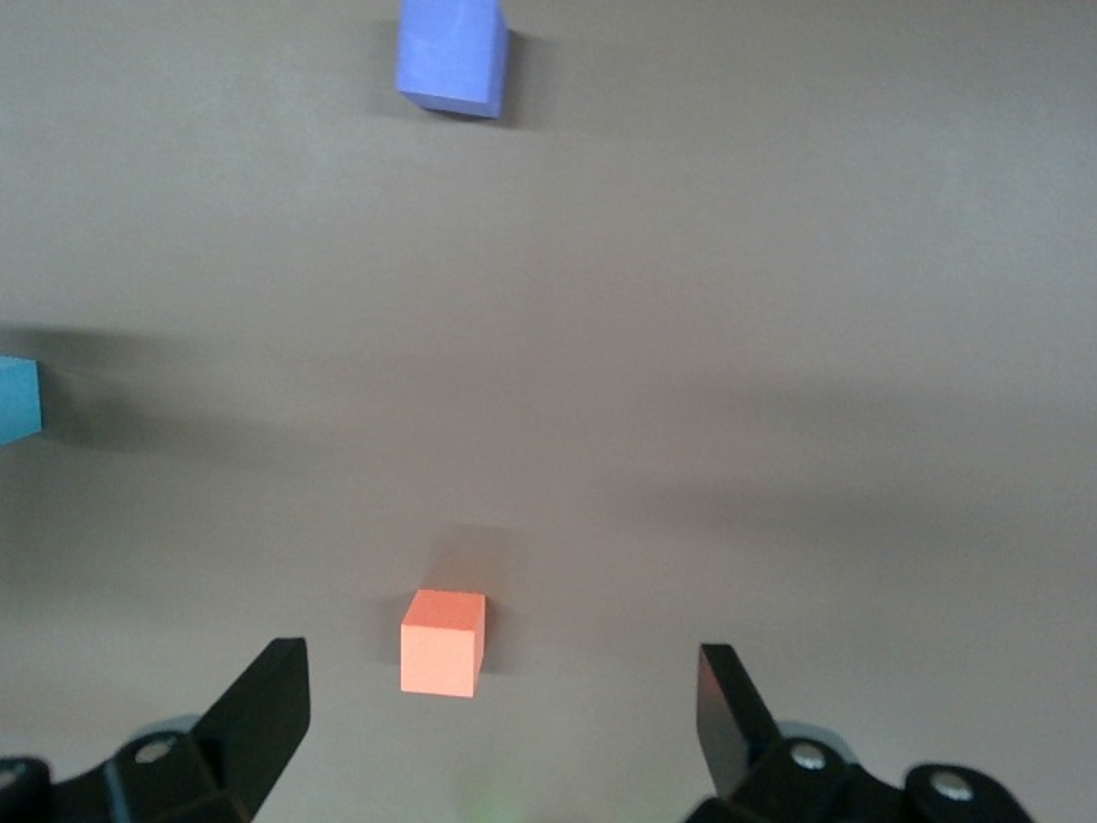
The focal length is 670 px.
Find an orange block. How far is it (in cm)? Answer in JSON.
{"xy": [441, 642], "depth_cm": 53.4}
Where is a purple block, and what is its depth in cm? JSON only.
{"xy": [455, 52], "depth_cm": 41.3}
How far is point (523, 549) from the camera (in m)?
0.571
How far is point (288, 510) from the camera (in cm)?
57.2
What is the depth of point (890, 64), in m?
0.460
